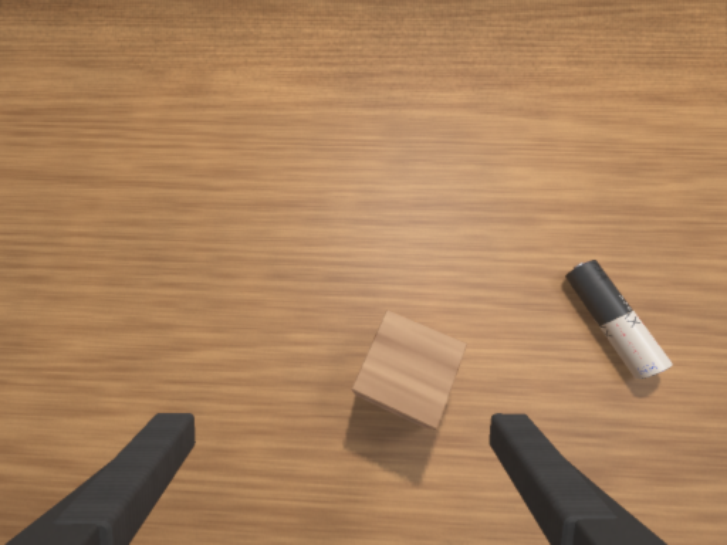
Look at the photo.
Is the gap between the camera and the block at 409,369 smaller than 7 centimetres? -> No
Depth estimate for the battery at 618,321, please. Answer in centimeters. Digits only. -> 15.7
Camera-wise, the spot at 371,284 or the spot at 501,16, which is closer? -> spot at 371,284
Of the two, the spot at 527,146 and the spot at 577,281, which is closest to the camera? -> spot at 577,281
What's the distance between the block at 409,369 and the battery at 618,321 in centimeters? Digits only. -> 9.2
Is it more than 10 centimetres from the camera to the spot at 719,338? -> Yes
depth from camera for the spot at 536,388
Answer in centimeters. Digits only. -> 16.1
Camera distance of the spot at 267,304 in centimeters? Digits only. -> 17.8
